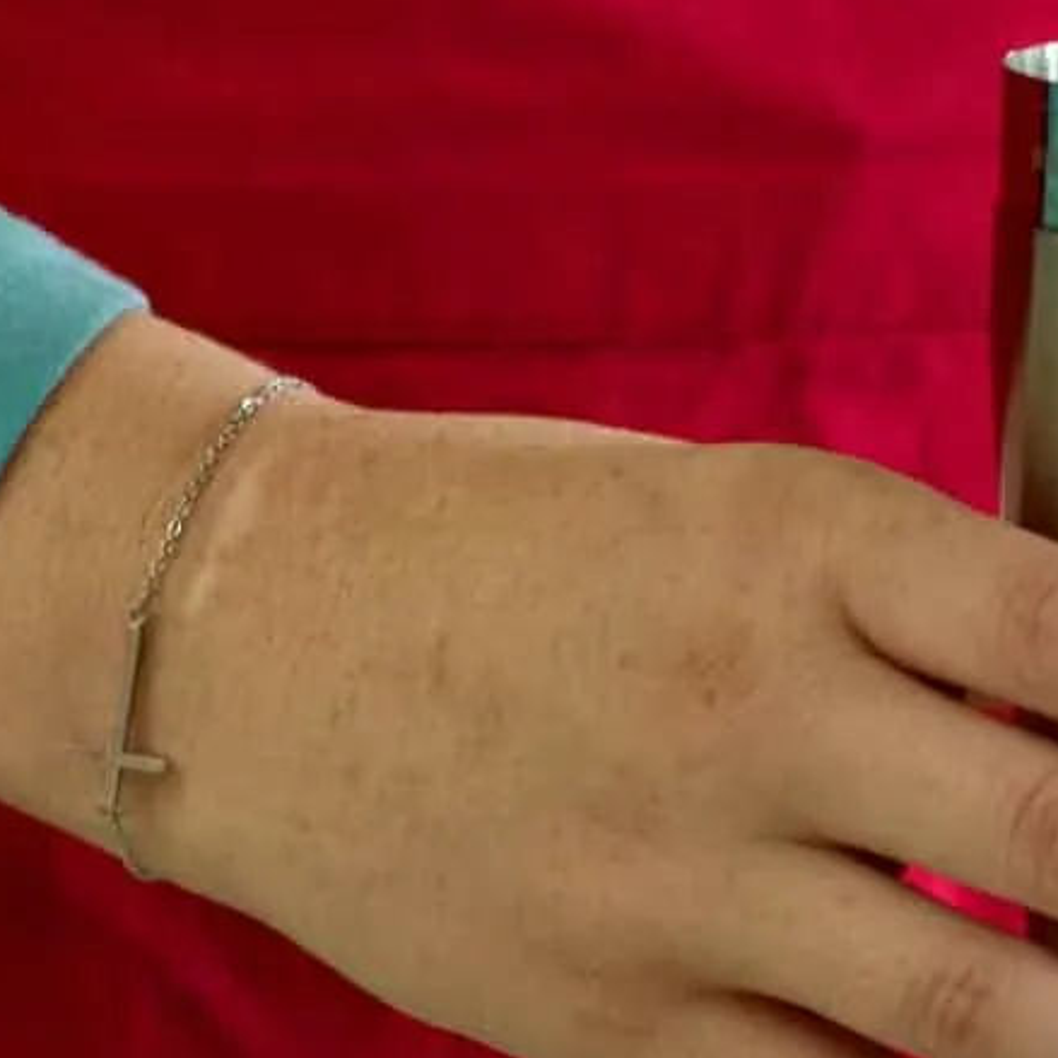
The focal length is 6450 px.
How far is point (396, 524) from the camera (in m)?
0.742
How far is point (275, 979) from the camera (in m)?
0.907
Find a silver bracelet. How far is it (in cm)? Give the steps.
Location: (148, 601)
Endpoints: (114, 851), (273, 374)
Apparent size = √((273 - 114)² + (851 - 374)²) = 503 px
Actual size ≈ 6.0 cm
Depth = focal length × actual size / apparent size = 6450 × 6.0 / 503 = 76.9 cm
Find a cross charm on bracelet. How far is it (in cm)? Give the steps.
Location: (126, 755)
Endpoints: (131, 876), (133, 615)
Apparent size = √((133 - 131)² + (876 - 615)²) = 261 px
Actual size ≈ 3.1 cm
Depth = focal length × actual size / apparent size = 6450 × 3.1 / 261 = 76.6 cm
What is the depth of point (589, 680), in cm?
72.0
